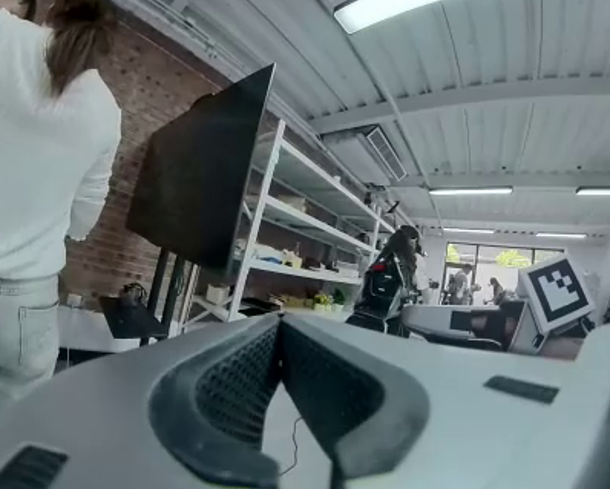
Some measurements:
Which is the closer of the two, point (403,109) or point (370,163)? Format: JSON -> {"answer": "point (403,109)"}
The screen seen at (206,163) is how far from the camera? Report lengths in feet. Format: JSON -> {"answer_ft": 2.4}
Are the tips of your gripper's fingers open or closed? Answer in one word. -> Closed
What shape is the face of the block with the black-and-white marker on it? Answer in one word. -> Square
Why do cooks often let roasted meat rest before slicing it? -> Resting helps the meat keep more of its juices when it is cut.
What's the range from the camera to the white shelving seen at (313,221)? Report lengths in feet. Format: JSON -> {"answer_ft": 6.1}
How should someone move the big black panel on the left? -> Hold it firmly by the edges
